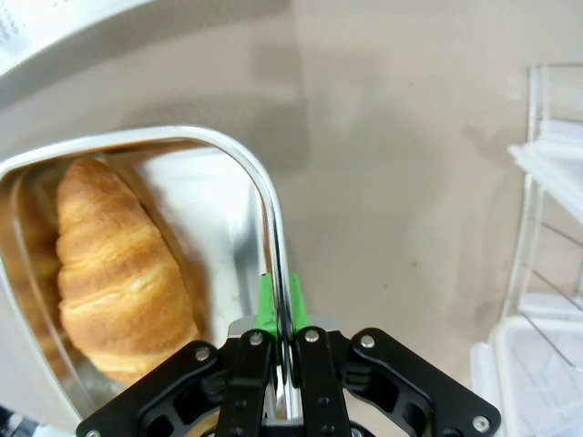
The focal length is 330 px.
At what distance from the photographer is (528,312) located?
0.233m

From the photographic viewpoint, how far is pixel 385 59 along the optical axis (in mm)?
184

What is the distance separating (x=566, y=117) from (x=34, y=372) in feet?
2.038

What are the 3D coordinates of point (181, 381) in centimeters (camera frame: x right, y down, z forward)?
(-3.2, 4.6, 8.6)

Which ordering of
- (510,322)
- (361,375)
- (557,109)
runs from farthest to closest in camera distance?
1. (510,322)
2. (557,109)
3. (361,375)

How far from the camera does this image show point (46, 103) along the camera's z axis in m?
0.204

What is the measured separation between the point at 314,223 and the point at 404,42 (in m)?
0.135

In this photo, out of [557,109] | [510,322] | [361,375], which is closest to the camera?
[361,375]

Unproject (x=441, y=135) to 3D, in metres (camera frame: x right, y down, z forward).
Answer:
(0.099, -0.059, 0.197)

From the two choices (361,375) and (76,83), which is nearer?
(361,375)

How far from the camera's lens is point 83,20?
18.1 centimetres

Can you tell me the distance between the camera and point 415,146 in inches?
7.92

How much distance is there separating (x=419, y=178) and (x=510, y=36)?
0.128m

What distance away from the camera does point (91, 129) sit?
21.0cm

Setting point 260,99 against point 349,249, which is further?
point 349,249

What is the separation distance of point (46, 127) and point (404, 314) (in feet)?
1.074

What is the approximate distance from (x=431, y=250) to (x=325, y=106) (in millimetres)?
125

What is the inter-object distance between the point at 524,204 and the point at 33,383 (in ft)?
1.925

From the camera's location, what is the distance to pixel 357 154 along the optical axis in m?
0.206

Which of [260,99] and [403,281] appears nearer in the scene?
[260,99]

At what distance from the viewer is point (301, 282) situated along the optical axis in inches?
9.41

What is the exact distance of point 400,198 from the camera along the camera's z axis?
0.701 feet

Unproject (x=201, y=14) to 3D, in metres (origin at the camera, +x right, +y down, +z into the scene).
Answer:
(-0.059, -0.139, 0.181)
